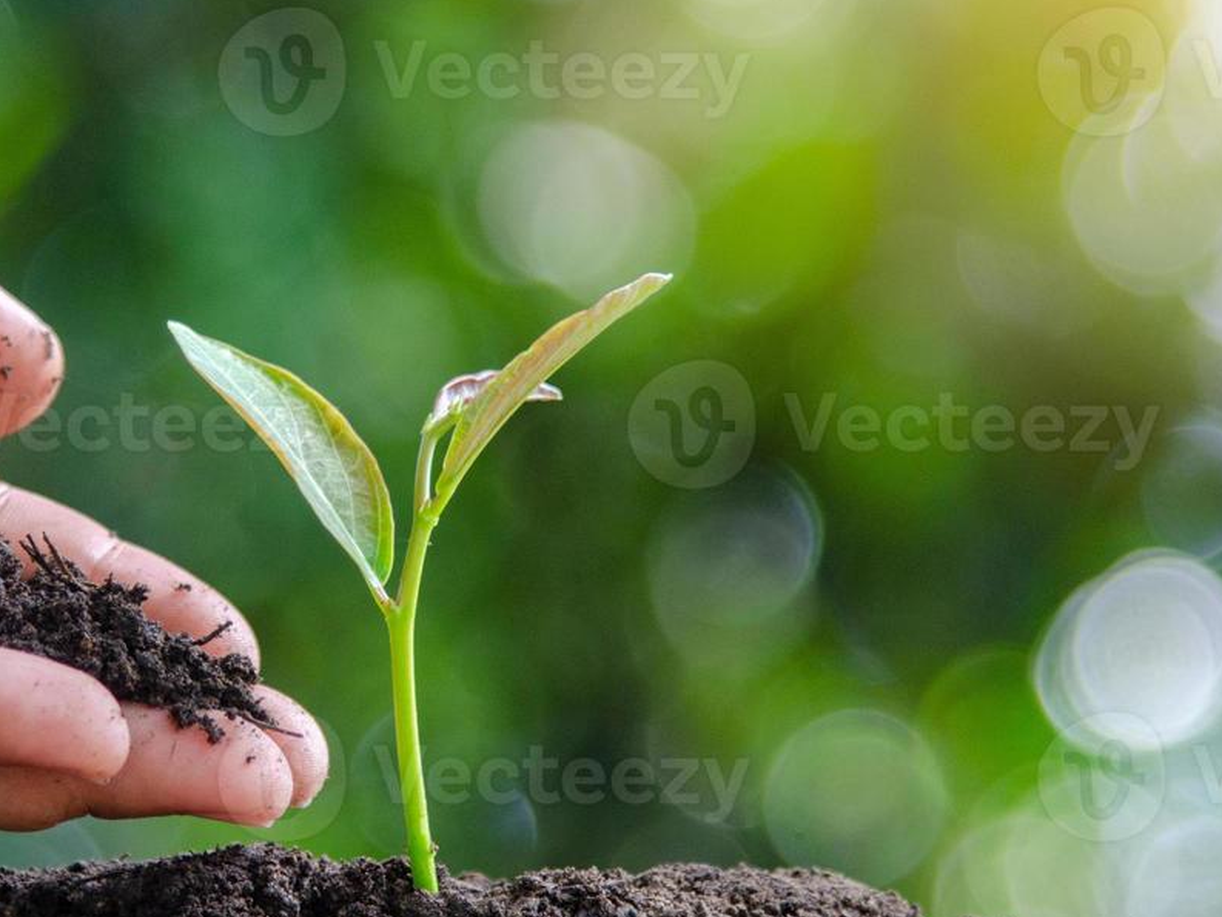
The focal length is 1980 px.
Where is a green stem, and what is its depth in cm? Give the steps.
Position in the image: (410, 677)
Endpoints: (424, 440), (424, 891)
Apparent size = 891 - 440 = 451 px
Physical size ~ 6.0 cm
Depth = focal length * physical size / apparent size = 1980 * 6.0 / 451 = 26.3 cm
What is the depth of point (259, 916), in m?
0.253
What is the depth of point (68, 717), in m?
0.267
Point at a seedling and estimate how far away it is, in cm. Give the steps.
Position in the image: (367, 490)
Endpoints: (413, 877), (444, 386)
Apparent size = sqrt((444 - 413)**2 + (877 - 386)**2) = 492 px
Physical size ~ 6.8 cm
Depth = focal length * physical size / apparent size = 1980 * 6.8 / 492 = 27.4 cm
